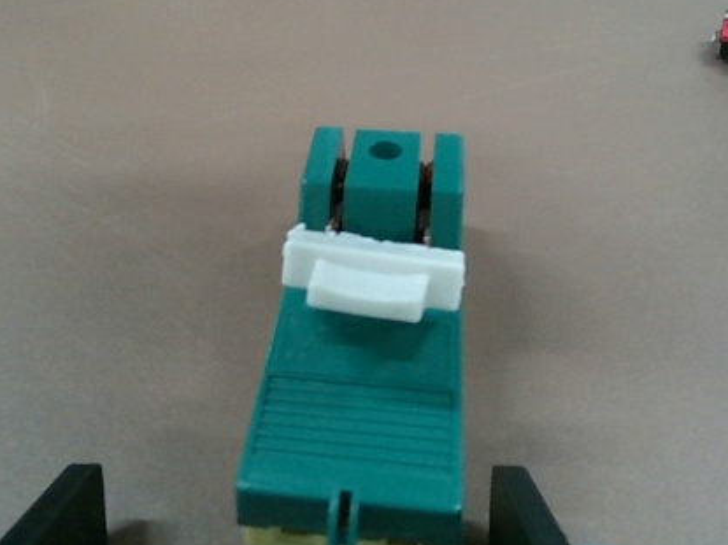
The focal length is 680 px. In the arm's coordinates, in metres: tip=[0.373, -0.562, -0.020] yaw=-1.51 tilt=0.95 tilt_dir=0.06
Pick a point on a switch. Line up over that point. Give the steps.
Switch: at (360, 402)
Spot straight below the gripper: (297, 507)
Gap right in the picture ≈ 0.015 m
Gap up in the picture ≈ 0.002 m
Picture right, in the arm's axes = (cos(yaw), sin(yaw)) = (cos(-1.51), sin(-1.51)) = (0.061, -0.998)
Picture up, in the arm's axes = (-sin(yaw), cos(yaw)) = (0.998, 0.061)
Move = gap right × picture right + gap up × picture up = 0.015 × (0.061, -0.998) + 0.002 × (0.998, 0.061) = (0.003, -0.015) m
New position = tip + move = (0.373, -0.562) + (0.003, -0.015) = (0.376, -0.577) m
Length of the move = √(0.003² + (-0.015)²) = 0.015 m
Lined up before moving (within 0.02 m)? 0.015 < 0.02, so yes
